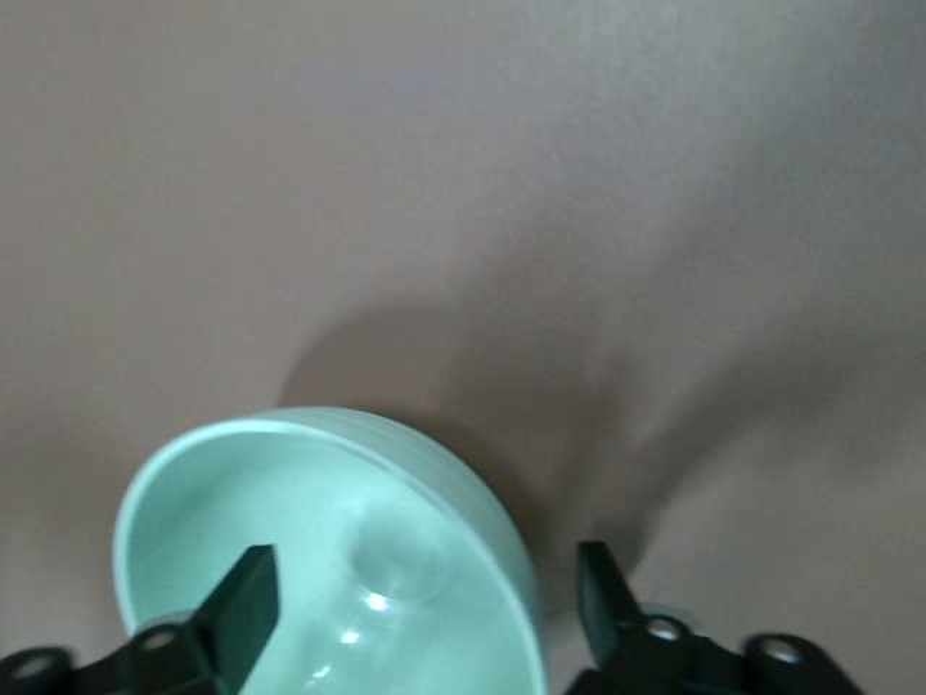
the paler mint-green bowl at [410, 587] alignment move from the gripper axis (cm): 0.8 to the left, 2.3 down
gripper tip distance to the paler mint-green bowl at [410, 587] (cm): 3.3
